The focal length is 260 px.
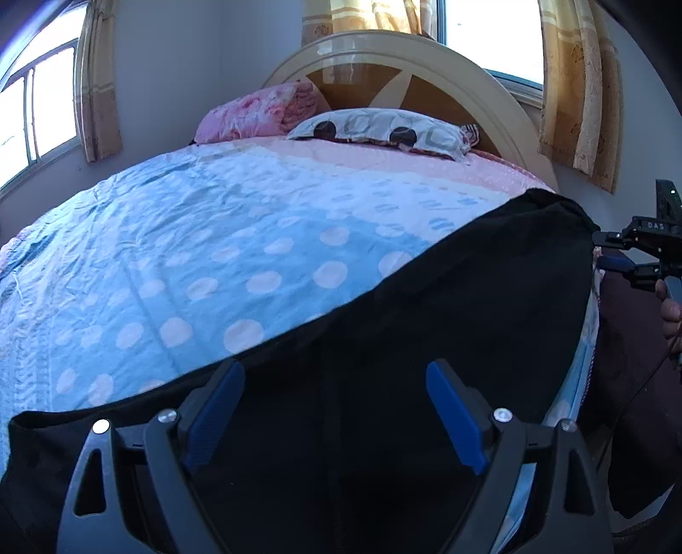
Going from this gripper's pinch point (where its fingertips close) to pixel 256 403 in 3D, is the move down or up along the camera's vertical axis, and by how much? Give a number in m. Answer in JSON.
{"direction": "down", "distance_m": 0.027}

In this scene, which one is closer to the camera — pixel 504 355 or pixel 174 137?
pixel 504 355

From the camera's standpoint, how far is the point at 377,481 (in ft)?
0.337

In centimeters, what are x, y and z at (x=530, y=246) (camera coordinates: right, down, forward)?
(19.5, -4.5, 20.3)

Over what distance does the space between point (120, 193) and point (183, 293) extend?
24.08 inches

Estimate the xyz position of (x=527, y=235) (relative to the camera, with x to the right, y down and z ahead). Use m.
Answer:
(0.196, -0.058, 0.207)

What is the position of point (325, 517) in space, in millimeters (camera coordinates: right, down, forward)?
(-4, 106, 90)

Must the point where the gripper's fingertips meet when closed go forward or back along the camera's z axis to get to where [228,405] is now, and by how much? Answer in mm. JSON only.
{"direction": "back", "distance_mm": 39}

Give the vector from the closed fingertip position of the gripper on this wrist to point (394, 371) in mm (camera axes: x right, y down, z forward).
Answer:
(36, 12, 14)

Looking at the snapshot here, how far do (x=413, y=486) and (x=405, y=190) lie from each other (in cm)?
35.8

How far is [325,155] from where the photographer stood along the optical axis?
23.44 inches

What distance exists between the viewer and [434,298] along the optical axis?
17.9 centimetres

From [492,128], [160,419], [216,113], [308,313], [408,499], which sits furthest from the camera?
[216,113]

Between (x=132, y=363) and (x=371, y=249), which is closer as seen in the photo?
(x=132, y=363)

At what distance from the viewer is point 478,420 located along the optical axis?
0.065 metres

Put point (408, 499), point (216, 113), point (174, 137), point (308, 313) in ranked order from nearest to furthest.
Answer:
point (408, 499), point (308, 313), point (216, 113), point (174, 137)

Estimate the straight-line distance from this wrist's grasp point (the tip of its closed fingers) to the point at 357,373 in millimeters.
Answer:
24

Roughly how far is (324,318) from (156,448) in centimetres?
13.1

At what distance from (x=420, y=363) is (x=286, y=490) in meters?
0.104

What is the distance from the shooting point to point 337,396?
136 millimetres

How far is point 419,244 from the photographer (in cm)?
23.6

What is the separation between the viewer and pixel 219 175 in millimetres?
490

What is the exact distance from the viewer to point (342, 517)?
90mm

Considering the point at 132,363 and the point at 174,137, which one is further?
the point at 174,137

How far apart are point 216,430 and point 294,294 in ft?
0.454

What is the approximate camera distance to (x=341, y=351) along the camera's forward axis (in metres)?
0.154

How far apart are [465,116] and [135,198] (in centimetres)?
106.5
